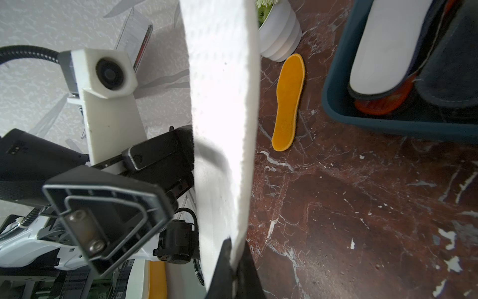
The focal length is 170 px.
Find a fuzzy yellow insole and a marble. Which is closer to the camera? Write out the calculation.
Fuzzy yellow insole: at (292, 72), depth ≈ 40.7 cm
Marble: at (364, 214), depth ≈ 22.2 cm
Depths: 22.2 < 40.7
Answer: marble
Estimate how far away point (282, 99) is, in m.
0.410
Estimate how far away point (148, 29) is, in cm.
46.8
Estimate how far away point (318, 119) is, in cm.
31.9
